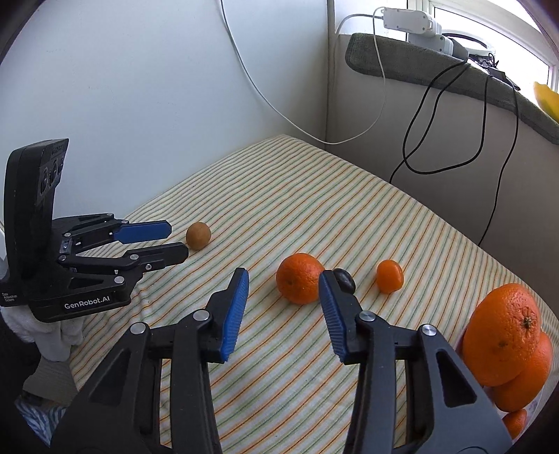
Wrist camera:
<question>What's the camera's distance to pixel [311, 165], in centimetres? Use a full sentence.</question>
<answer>Relative to the camera, pixel [311, 165] sits at a depth of 29.0 cm.</answer>
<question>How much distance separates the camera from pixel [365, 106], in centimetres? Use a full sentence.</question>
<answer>In camera coordinates, pixel [365, 106] has a depth of 34.7 cm.</answer>
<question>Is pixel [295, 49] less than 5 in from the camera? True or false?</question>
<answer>false</answer>
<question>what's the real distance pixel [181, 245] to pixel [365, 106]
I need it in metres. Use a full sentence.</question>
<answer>Pixel [181, 245] and pixel [365, 106] are 0.387 m apart.</answer>
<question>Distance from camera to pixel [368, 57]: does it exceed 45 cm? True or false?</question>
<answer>false</answer>
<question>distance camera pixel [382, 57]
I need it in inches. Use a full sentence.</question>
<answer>Pixel [382, 57] is at a depth of 10.2 in.</answer>
